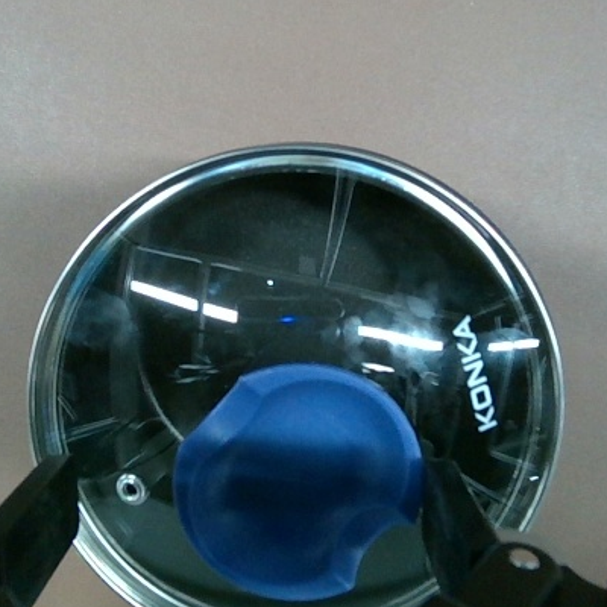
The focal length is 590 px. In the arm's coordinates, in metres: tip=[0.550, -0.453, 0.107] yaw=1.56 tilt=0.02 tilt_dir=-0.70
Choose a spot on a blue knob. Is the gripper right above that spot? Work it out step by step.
Blue knob: pixel (299, 481)
Going straight down, the gripper lands at: (251, 492)
Offset right in the picture ≈ 0.014 m
Offset up in the picture ≈ 0.013 m
Picture right, in the arm's axes = (cos(yaw), sin(yaw)) = (cos(1.56), sin(1.56)) = (0.011, 1.000)
Picture up, in the arm's axes = (-sin(yaw), cos(yaw)) = (-1.000, 0.011)
Move = offset right × picture right + offset up × picture up = 0.014 × (0.011, 1.000) + 0.013 × (-1.000, 0.011) = (-0.013, 0.014) m
Goal = tip + move = (0.550, -0.453) + (-0.013, 0.014) = (0.537, -0.439) m
Length of the move = √((-0.013)² + 0.014²) = 0.019 m
Lined up (within 0.02 m)? 0.019 < 0.02, so yes
